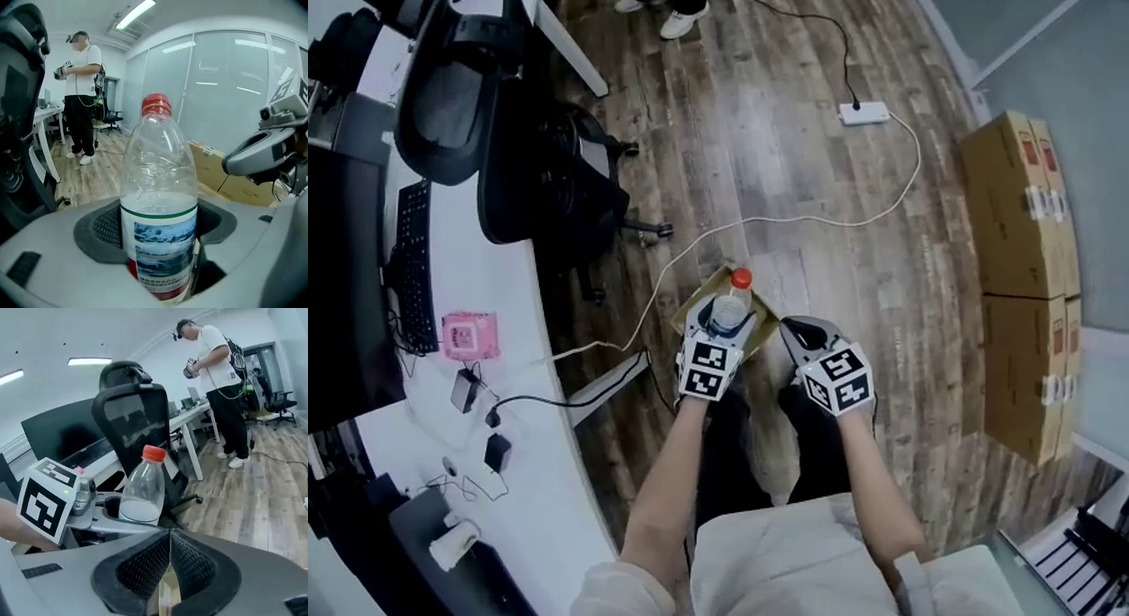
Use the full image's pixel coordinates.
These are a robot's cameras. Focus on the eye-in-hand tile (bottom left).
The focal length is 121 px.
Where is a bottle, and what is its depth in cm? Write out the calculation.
Position in the image: (142, 487)
Endpoints: (127, 478), (164, 489)
Apparent size = sqrt((164 - 127)^2 + (489 - 478)^2) = 39 px
Actual size: about 5.0 cm
Distance from the camera = focal length * actual size / apparent size = 121 * 5.0 / 39 = 15.5 cm
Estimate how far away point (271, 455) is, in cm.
129.2
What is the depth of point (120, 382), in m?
0.483
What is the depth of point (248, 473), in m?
1.209
